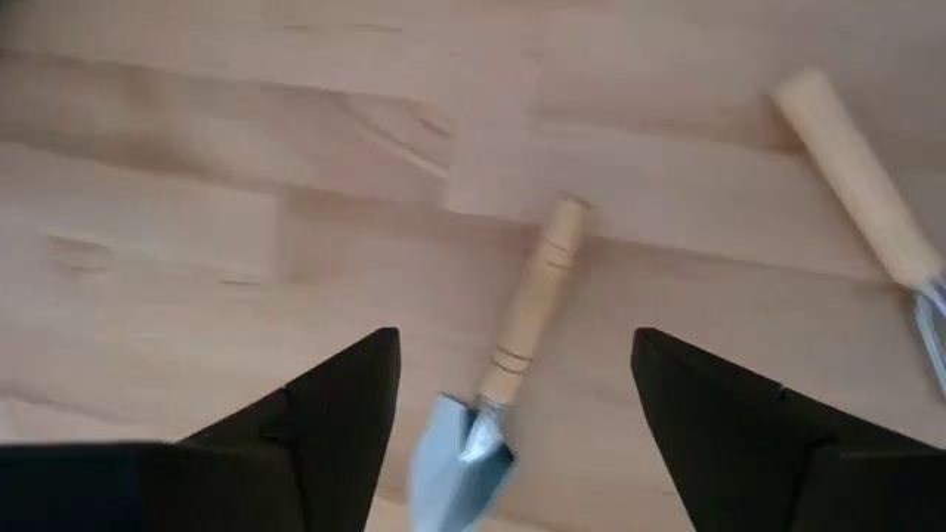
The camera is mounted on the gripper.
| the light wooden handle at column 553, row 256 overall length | 0.094 m. |
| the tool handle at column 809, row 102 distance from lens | 0.178 m. |
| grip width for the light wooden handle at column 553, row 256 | 0.018 m. |
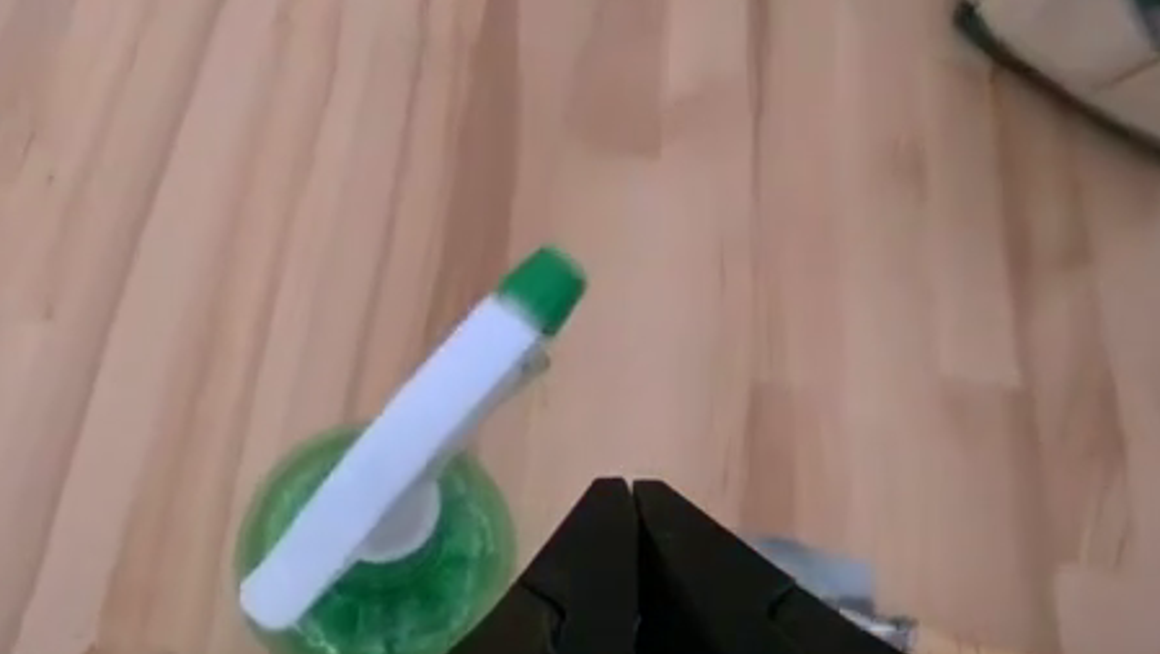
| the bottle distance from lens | 0.166 m. |
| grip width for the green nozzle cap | 0.014 m. |
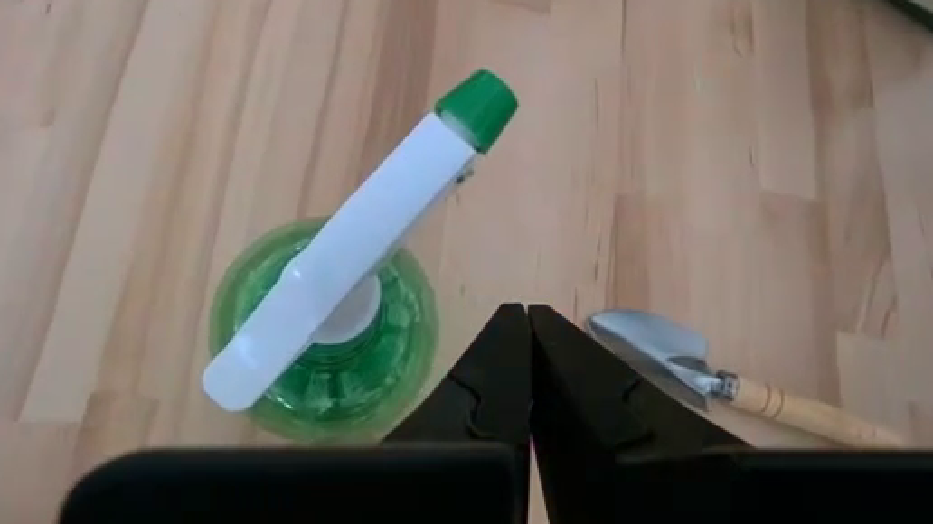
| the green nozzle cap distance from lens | 0.129 m. |
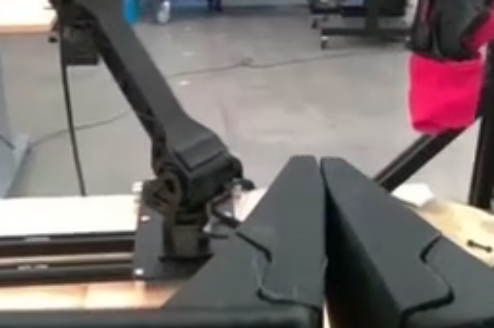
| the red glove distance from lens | 0.453 m. |
